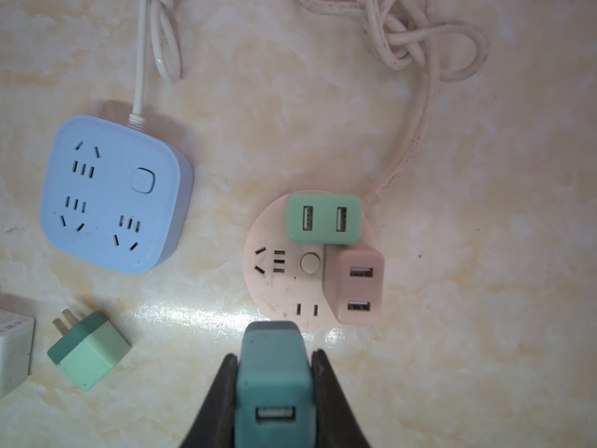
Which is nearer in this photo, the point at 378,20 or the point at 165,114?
the point at 378,20

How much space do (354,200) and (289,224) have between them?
36 mm

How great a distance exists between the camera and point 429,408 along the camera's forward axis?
23.6cm

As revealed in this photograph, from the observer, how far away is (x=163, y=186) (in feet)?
0.56

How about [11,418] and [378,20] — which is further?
[11,418]

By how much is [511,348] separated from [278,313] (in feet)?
0.68

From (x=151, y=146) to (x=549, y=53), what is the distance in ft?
1.00

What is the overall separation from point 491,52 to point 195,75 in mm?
230

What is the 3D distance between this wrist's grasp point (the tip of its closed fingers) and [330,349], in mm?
146

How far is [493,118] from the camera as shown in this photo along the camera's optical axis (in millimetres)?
214

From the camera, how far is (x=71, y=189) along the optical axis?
0.545 ft

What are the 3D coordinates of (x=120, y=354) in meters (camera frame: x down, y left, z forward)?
(0.102, 0.150, 0.195)

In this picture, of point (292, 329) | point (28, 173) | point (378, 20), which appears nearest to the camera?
point (292, 329)

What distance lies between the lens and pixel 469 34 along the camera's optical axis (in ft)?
0.57

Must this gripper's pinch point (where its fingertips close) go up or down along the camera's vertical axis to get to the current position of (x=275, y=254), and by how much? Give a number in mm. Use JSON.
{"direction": "up", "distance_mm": 30}

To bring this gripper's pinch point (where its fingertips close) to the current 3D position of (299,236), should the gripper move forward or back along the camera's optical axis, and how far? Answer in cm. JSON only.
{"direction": "forward", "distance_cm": 4.4}

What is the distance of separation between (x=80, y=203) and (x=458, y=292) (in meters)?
0.31

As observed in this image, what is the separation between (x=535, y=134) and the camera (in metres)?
0.22

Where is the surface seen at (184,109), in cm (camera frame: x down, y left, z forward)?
(-8.7, 9.3, 19.5)

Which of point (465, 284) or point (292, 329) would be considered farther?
point (465, 284)

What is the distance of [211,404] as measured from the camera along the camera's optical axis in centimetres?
6.6

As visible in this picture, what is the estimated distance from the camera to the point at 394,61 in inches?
7.36

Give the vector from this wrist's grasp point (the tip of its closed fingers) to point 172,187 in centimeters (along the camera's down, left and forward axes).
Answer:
(-7.5, 7.9, 7.8)

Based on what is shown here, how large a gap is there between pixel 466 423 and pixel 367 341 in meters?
0.12

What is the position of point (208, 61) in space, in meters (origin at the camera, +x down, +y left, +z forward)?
(-0.121, 0.072, 0.193)

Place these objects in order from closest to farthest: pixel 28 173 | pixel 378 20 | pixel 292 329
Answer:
pixel 292 329, pixel 378 20, pixel 28 173

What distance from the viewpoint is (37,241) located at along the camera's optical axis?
7.73 inches
